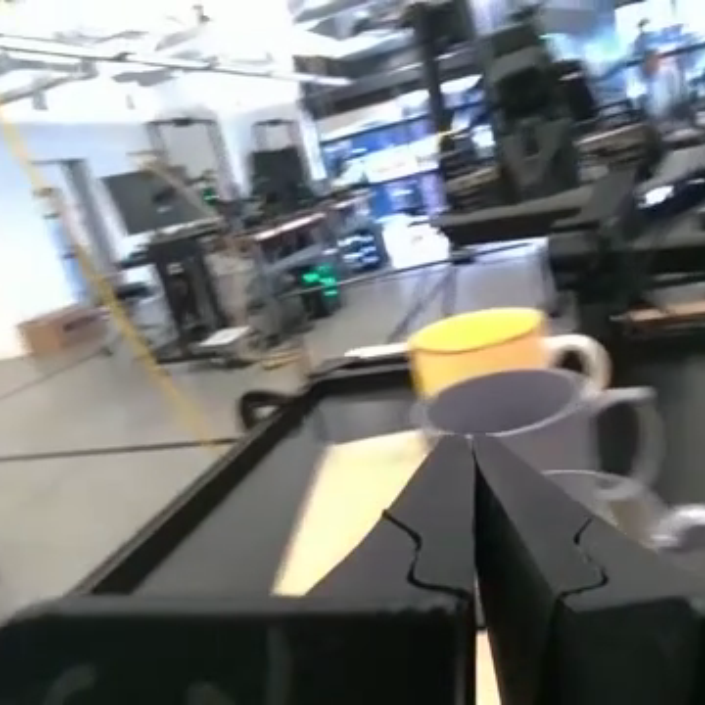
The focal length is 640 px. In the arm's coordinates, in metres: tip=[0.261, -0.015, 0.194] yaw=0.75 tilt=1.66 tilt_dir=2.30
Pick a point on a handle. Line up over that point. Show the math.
Handle: at (635, 394)
Spot straight below the gripper: below the picture
Gap right in the picture ~ 0.090 m
Gap up in the picture ~ 0.208 m
Picture right, in the arm's axes = (cos(yaw), sin(yaw)) = (cos(0.75), sin(0.75)) = (0.732, 0.682)
Picture up, in the arm's axes = (-sin(yaw), cos(yaw)) = (-0.682, 0.732)
Move = gap right * picture right + gap up * picture up = 0.090 * (0.732, 0.682) + 0.208 * (-0.682, 0.732) = (-0.076, 0.214) m
Goal = tip + move = (0.261, -0.015) + (-0.076, 0.214) = (0.185, 0.199) m
Length of the move = sqrt((-0.076)**2 + 0.214**2) = 0.227 m
Lined up already (within 0.02 m)? 0.227 >= 0.02, so no
